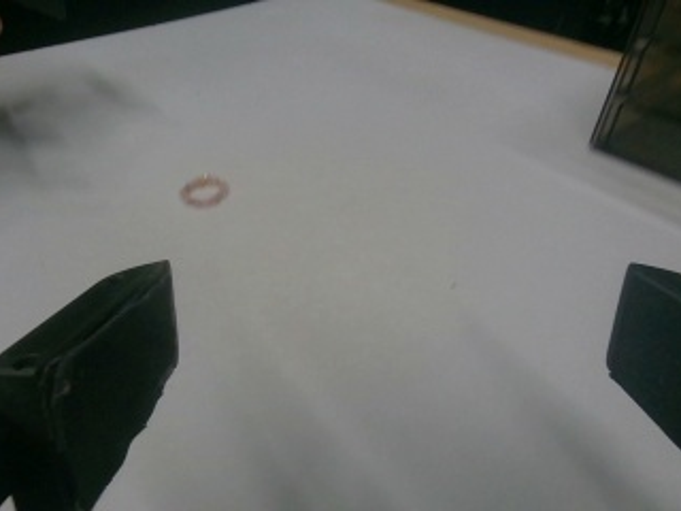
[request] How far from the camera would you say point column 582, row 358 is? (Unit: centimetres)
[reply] 18.2 centimetres
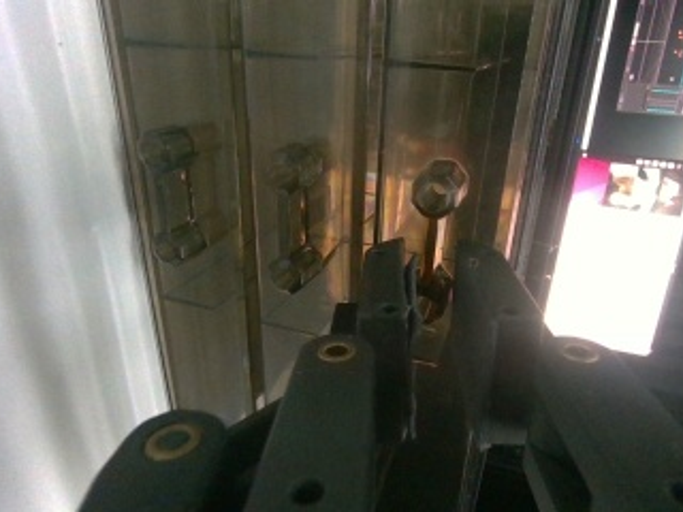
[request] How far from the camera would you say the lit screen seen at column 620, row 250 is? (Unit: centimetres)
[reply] 154.7 centimetres
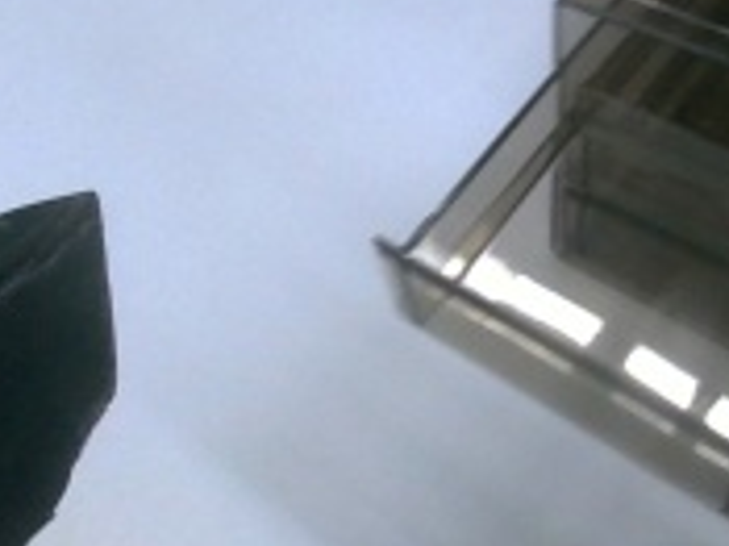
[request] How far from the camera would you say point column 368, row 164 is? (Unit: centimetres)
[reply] 32.2 centimetres
